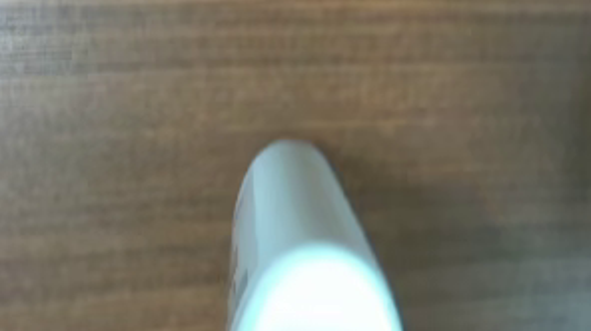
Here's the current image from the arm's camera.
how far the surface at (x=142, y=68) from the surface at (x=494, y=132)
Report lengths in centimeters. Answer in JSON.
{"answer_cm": 10.5}

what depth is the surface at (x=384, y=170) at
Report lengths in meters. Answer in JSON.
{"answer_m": 0.196}

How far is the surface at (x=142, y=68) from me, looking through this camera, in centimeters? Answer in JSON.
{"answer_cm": 18.5}

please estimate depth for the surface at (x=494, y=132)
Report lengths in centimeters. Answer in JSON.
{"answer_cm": 19.6}

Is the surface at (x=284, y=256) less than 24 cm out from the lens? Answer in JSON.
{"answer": true}

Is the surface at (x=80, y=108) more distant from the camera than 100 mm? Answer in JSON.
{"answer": true}

